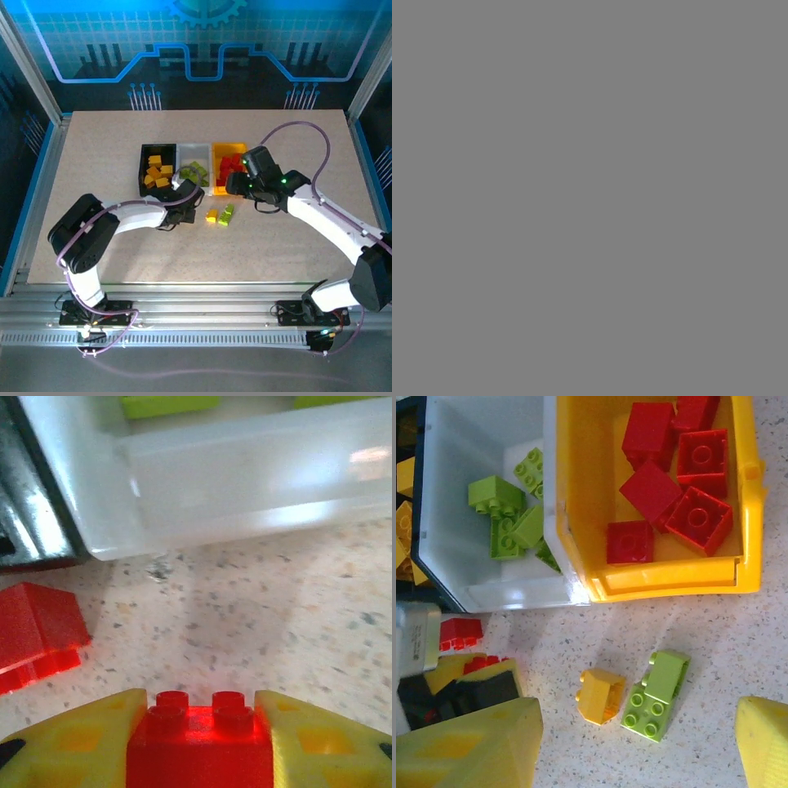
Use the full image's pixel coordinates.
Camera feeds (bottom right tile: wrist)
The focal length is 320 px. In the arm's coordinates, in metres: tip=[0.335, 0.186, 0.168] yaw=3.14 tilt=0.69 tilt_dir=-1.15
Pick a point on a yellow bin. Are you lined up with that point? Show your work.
Yellow bin: pixel (742, 579)
Spot straight below the gripper: (705, 673)
Offset right in the image ≈ 0.031 m
Offset up in the image ≈ 0.060 m
Image right, in the arm's axes = (cos(yaw), sin(yaw)) = (cos(3.14), sin(3.14)) = (-1.000, 0.002)
Image up, in the arm's axes = (-sin(yaw), cos(yaw)) = (-0.002, -1.000)
Move = offset right * image right + offset up * image up = 0.031 * (-1.000, 0.002) + 0.060 * (-0.002, -1.000) = (-0.031, -0.060) m
Target = tip + move = (0.335, 0.186) + (-0.031, -0.060) = (0.304, 0.126) m
Length of the move = sqrt((-0.031)^2 + (-0.060)^2) = 0.068 m
Lined up (within 0.02 m)? 0.068 >= 0.02, so no
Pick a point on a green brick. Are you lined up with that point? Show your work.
Green brick: pixel (655, 694)
Spot straight below the gripper: (705, 673)
Offset right in the image ≈ -0.030 m
Offset up in the image ≈ -0.012 m
Image right, in the arm's axes = (cos(yaw), sin(yaw)) = (cos(3.14), sin(3.14)) = (-1.000, 0.002)
Image up, in the arm's axes = (-sin(yaw), cos(yaw)) = (-0.002, -1.000)
Move = offset right * image right + offset up * image up = -0.030 * (-1.000, 0.002) + (-0.012) * (-0.002, -1.000) = (0.030, 0.012) m
Target = tip + move = (0.335, 0.186) + (0.030, 0.012) = (0.365, 0.198) m
Length of the move = sqrt(0.030^2 + 0.012^2) = 0.032 m
Lined up (within 0.02 m)? 0.032 >= 0.02, so no
